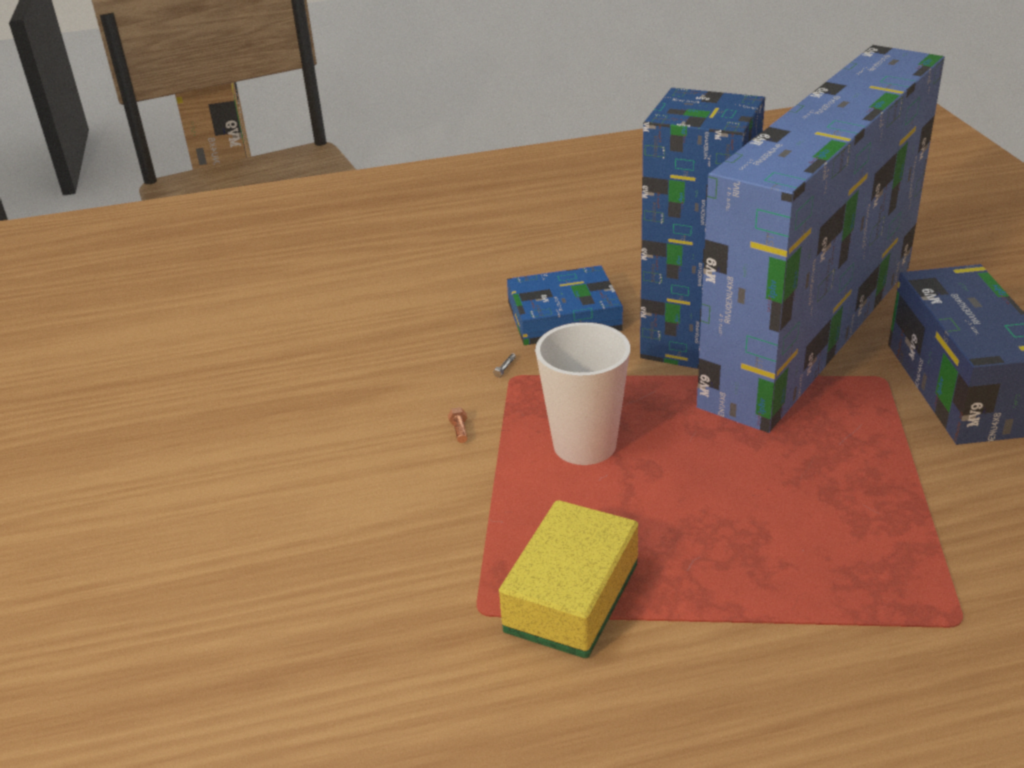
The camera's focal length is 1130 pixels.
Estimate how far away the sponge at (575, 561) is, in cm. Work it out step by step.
Physical size ≈ 9.2 cm
Edges: (534, 642), (601, 512)
Size in the image = √((601 − 534)² + (642 − 512)²) = 146 px
Depth = focal length × physical size / size in the image = 1130 × 9.2 / 146 = 71.2 cm
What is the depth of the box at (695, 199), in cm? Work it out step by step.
Physical size ≈ 21.4 cm
Edges: (679, 365), (706, 91)
Size in the image = √((706 − 679)² + (365 − 91)²) = 275 px
Depth = focal length × physical size / size in the image = 1130 × 21.4 / 275 = 87.9 cm
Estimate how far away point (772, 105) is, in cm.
375.1
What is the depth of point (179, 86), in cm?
234.5
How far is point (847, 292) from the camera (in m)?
0.88
